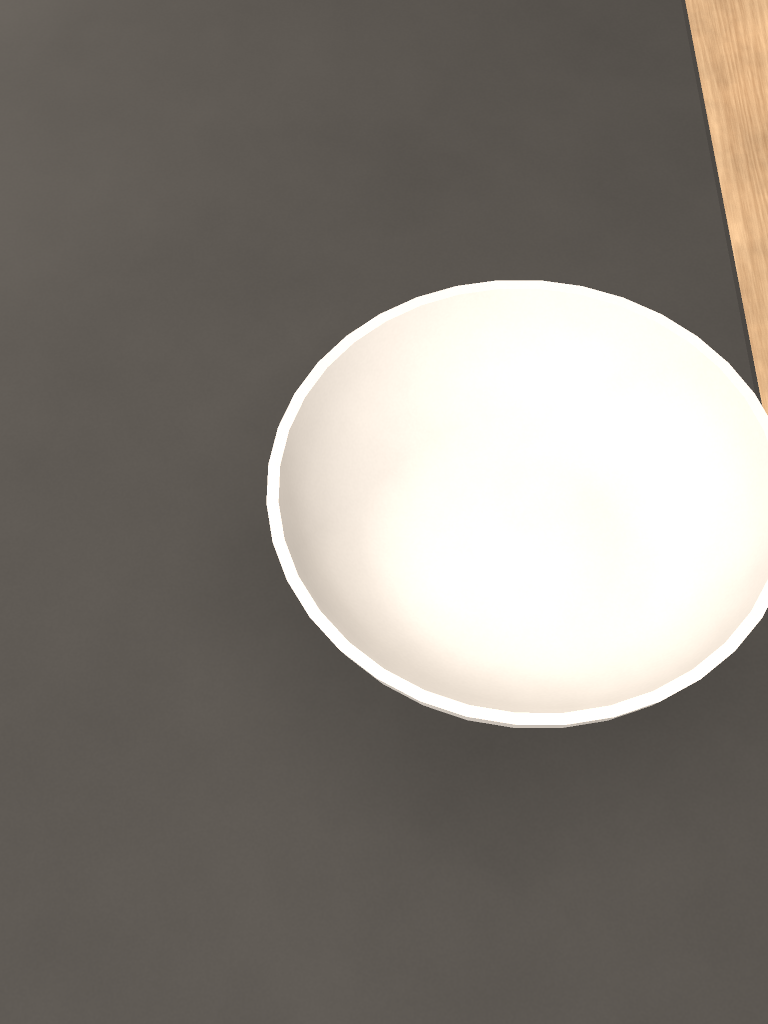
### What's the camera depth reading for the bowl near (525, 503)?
about 436 millimeters

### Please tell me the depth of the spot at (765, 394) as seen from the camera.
about 1368 millimeters

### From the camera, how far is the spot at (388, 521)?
about 432 millimeters

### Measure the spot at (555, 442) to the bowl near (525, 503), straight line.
about 22 millimeters

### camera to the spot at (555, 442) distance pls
about 446 millimeters

